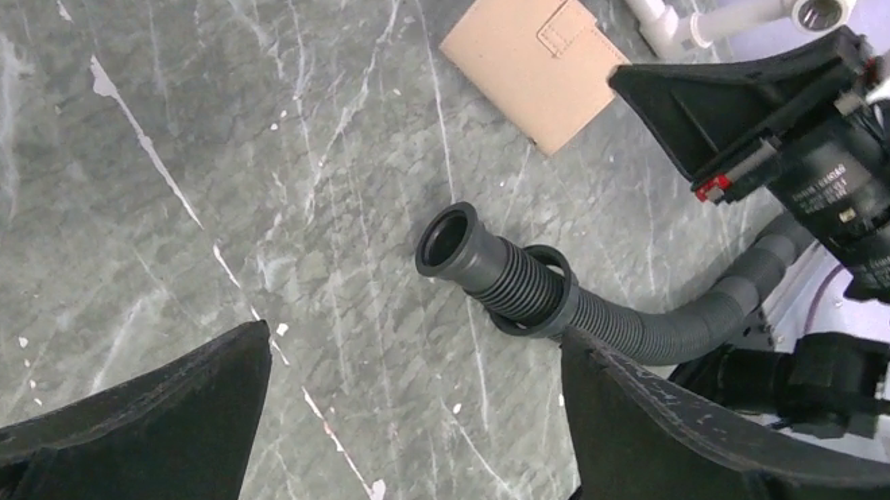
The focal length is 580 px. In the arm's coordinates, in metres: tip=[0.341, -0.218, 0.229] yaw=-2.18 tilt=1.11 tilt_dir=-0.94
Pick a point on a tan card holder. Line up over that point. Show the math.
Tan card holder: pixel (527, 47)
Where the gripper would land: (219, 335)
Offset right in the picture ≈ 0.159 m
Offset up in the picture ≈ 0.183 m
Picture right, in the arm's axes = (cos(yaw), sin(yaw)) = (cos(-2.18), sin(-2.18)) = (-0.572, -0.820)
Picture up, in the arm's axes = (-sin(yaw), cos(yaw)) = (0.820, -0.572)
Move = offset right × picture right + offset up × picture up = 0.159 × (-0.572, -0.820) + 0.183 × (0.820, -0.572) = (0.059, -0.235) m
New position = tip + move = (0.341, -0.218) + (0.059, -0.235) = (0.400, -0.453) m
Distance to move = √(0.059² + (-0.235)²) = 0.242 m
Lined up to begin with (within 0.02 m)? 0.242 ≥ 0.02, so no
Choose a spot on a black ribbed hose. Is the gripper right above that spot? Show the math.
Black ribbed hose: pixel (515, 278)
Where the gripper would land: (219, 335)
Offset right in the picture ≈ 0.175 m
Offset up in the picture ≈ 0.039 m
Picture right, in the arm's axes = (cos(yaw), sin(yaw)) = (cos(-2.18), sin(-2.18)) = (-0.572, -0.820)
Picture up, in the arm's axes = (-sin(yaw), cos(yaw)) = (0.820, -0.572)
Move = offset right × picture right + offset up × picture up = 0.175 × (-0.572, -0.820) + 0.039 × (0.820, -0.572) = (-0.068, -0.166) m
New position = tip + move = (0.341, -0.218) + (-0.068, -0.166) = (0.273, -0.384) m
Distance to move = √((-0.068)² + (-0.166)²) = 0.179 m
Lined up (within 0.02 m)? 0.179 ≥ 0.02, so no
